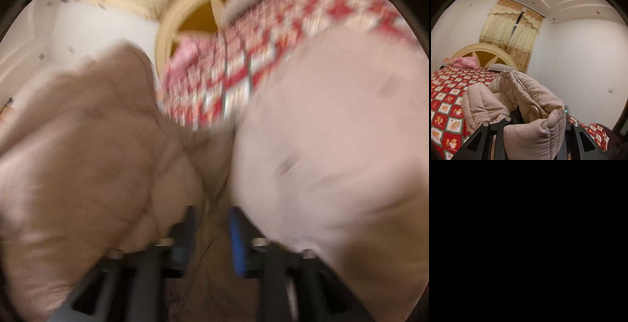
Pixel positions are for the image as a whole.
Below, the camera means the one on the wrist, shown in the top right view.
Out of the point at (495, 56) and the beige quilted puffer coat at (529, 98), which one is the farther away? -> point at (495, 56)
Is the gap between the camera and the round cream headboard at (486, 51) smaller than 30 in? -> no
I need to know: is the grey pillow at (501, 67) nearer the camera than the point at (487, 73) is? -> no
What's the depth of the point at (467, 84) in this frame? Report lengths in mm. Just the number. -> 500
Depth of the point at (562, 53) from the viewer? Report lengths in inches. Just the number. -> 64.8
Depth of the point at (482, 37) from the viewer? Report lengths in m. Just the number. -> 1.185
